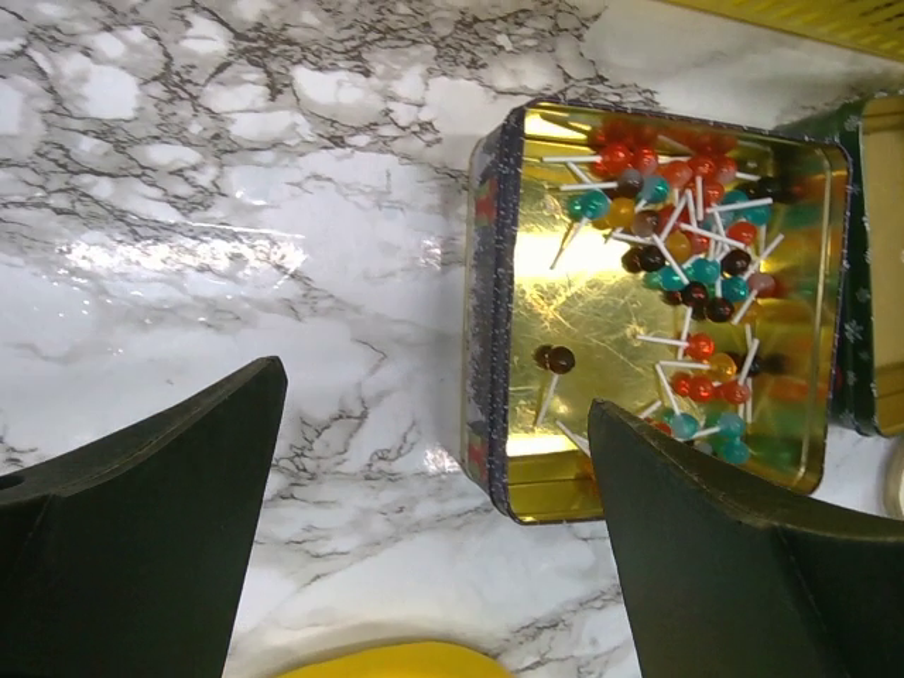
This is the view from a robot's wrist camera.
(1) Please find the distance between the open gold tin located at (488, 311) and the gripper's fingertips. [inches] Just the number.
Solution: 3.7
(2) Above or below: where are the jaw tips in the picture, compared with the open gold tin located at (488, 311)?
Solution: below
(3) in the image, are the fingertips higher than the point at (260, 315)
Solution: no
